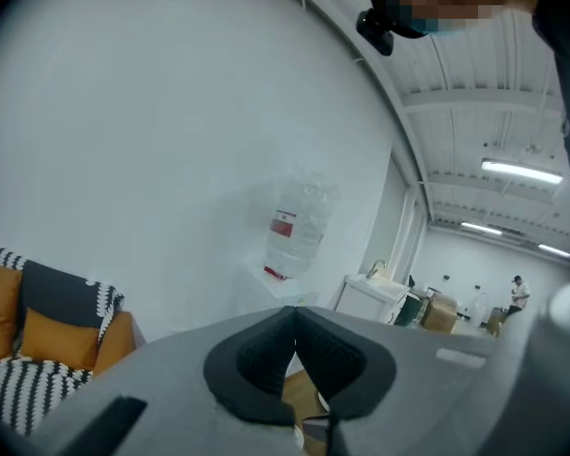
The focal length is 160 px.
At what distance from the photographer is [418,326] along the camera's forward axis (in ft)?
7.355

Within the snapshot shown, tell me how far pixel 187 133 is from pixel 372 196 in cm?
156.6

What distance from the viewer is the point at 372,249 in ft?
6.633

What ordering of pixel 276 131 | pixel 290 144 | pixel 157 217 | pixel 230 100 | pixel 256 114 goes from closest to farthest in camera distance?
pixel 157 217
pixel 230 100
pixel 256 114
pixel 276 131
pixel 290 144

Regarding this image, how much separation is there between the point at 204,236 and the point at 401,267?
13.639 ft

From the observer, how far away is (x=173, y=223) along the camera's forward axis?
22.91 inches

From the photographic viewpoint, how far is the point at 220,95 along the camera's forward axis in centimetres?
55.8

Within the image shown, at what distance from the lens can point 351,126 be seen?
3.489 ft

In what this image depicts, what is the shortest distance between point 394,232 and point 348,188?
6.905ft

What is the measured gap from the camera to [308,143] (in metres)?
0.867

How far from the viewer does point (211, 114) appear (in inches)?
22.24

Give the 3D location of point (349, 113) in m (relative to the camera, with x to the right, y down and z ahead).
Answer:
(0.494, -0.902, 1.023)

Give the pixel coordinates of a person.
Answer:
(518,292)

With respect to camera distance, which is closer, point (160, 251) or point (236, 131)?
point (160, 251)

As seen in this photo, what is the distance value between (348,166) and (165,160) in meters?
1.151

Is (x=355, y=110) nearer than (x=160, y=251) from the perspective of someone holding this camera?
No

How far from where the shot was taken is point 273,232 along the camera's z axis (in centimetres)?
70.7

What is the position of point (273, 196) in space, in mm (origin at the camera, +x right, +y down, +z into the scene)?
(-61, -167, 817)
